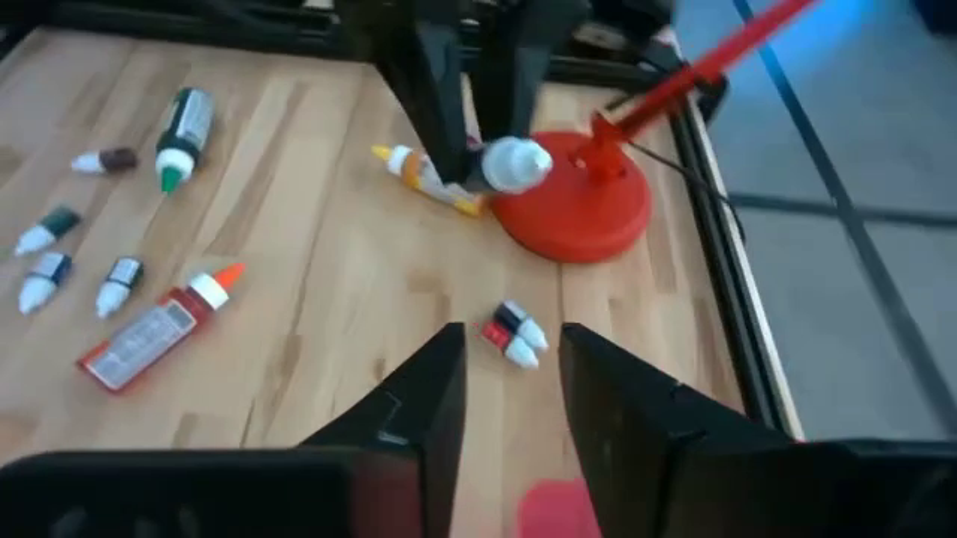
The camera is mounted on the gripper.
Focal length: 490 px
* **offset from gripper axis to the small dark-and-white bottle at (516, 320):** right: 0.020 metres, down: 0.114 metres
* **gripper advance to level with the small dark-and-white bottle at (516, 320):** 0.239 metres
